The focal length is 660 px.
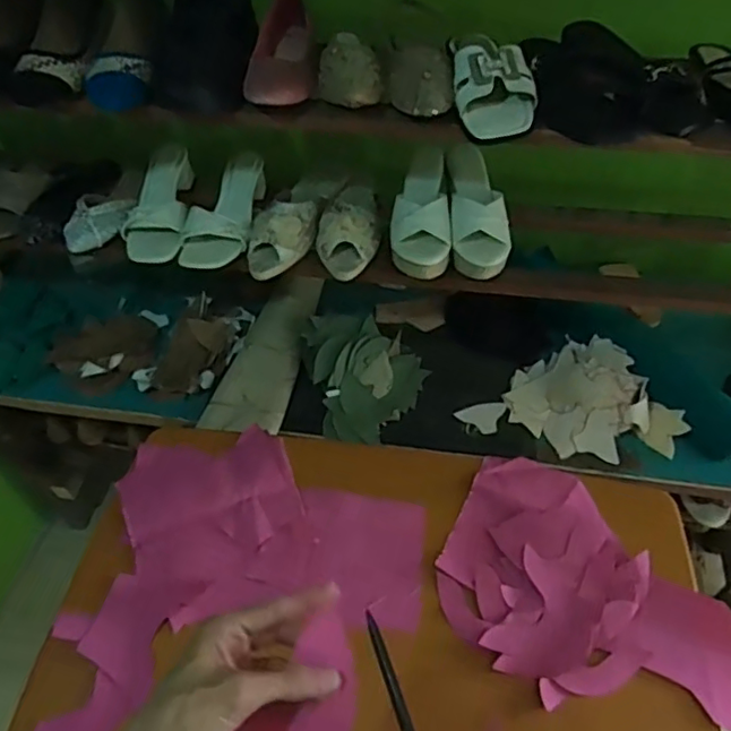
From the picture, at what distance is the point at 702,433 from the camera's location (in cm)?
100.2

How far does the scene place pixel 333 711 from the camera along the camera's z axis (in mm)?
436

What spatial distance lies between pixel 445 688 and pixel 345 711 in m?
0.303

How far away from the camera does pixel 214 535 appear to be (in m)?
0.819

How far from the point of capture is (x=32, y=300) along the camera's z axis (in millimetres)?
1257

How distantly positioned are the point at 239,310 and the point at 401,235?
0.412m

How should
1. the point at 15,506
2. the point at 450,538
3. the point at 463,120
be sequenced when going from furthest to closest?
the point at 15,506 → the point at 450,538 → the point at 463,120

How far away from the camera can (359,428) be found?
103.5 cm

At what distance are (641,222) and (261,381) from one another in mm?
638

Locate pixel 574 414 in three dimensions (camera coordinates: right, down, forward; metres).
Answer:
(0.327, 0.077, 1.026)

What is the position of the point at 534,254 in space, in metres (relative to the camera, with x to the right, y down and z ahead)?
(0.329, -0.217, 1.275)

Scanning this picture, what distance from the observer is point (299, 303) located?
115.5cm

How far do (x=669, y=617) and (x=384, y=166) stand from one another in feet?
2.458

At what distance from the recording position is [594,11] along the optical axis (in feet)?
3.180

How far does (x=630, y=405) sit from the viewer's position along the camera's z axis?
998mm

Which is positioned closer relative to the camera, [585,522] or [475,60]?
[475,60]

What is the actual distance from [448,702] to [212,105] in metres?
0.710

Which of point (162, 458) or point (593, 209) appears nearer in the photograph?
point (162, 458)

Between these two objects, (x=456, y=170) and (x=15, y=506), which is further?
(x=15, y=506)

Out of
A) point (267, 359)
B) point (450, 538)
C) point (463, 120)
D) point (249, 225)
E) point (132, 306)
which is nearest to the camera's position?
point (463, 120)

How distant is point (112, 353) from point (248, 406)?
29.1 centimetres

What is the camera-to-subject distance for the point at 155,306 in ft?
4.044

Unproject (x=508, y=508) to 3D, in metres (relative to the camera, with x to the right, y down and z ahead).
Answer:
(0.182, 0.182, 0.835)
